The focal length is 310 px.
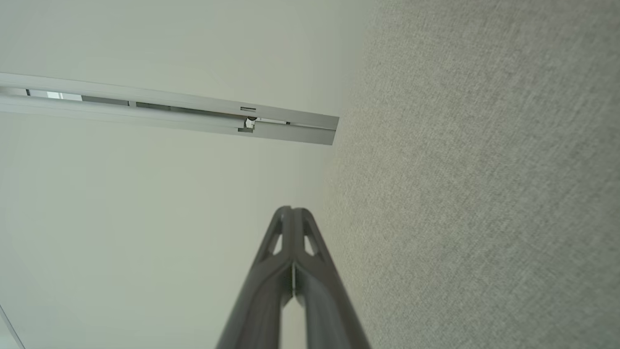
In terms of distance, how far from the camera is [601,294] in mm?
112

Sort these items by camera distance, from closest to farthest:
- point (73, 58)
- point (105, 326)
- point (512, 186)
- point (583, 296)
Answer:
1. point (583, 296)
2. point (512, 186)
3. point (73, 58)
4. point (105, 326)

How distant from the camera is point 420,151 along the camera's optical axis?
22.1 centimetres

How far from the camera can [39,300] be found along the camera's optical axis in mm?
652

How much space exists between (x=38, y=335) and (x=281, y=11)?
0.961 meters

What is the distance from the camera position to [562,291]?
12.5cm

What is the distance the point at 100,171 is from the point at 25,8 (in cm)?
27.5

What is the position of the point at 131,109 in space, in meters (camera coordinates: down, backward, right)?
(-0.112, -0.503, -0.306)

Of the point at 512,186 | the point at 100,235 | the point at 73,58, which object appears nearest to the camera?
the point at 512,186

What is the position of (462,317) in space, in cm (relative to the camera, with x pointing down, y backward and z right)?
(7.8, -16.9, 8.4)

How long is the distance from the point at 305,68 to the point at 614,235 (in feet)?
1.737

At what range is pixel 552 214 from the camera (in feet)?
0.432

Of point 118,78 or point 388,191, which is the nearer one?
point 388,191

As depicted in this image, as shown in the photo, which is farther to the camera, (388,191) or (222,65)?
(222,65)

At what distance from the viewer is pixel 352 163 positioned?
0.339 m

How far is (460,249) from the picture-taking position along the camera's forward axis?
177 millimetres

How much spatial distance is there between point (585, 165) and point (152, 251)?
2.303ft

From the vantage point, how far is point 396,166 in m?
0.250

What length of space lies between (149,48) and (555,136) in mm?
525

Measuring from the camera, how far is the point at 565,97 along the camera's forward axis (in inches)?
5.18

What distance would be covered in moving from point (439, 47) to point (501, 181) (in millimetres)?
107

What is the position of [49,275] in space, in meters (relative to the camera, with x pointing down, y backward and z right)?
(0.231, -0.631, -0.600)
